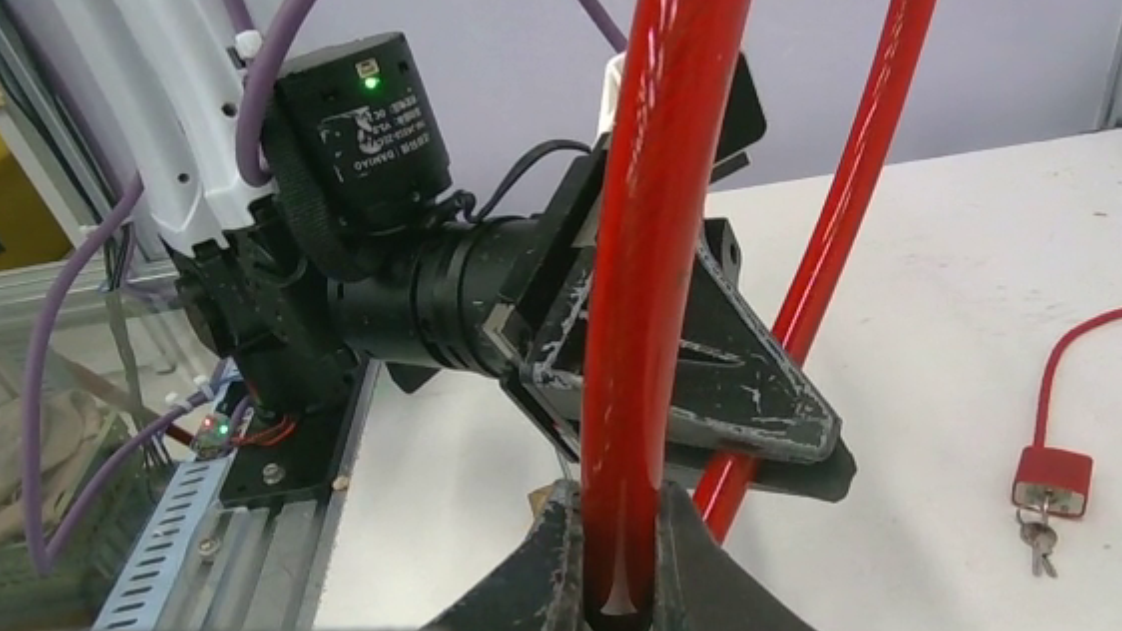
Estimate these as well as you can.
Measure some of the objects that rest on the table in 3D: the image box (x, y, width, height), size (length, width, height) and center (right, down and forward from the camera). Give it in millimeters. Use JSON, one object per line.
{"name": "red padlock", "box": [1012, 445, 82, 72], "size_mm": [34, 32, 19], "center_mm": [248, 84, 366]}

